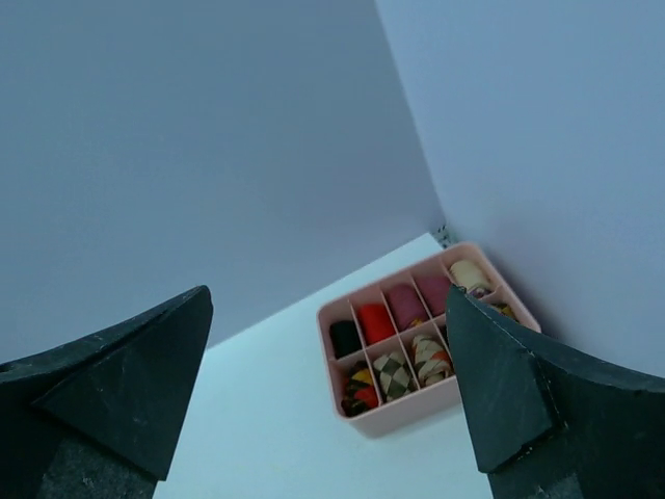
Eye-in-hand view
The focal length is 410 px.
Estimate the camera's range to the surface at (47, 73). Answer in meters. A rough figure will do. Roughly 0.55 meters.
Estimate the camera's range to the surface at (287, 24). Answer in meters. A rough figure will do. Roughly 0.61 meters.
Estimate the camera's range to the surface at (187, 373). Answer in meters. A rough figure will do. Roughly 0.13 meters.
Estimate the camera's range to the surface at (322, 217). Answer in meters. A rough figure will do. Roughly 0.81 meters.
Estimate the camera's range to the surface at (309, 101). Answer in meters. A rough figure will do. Roughly 0.68 meters.
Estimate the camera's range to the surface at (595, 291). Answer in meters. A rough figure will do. Roughly 0.46 meters.
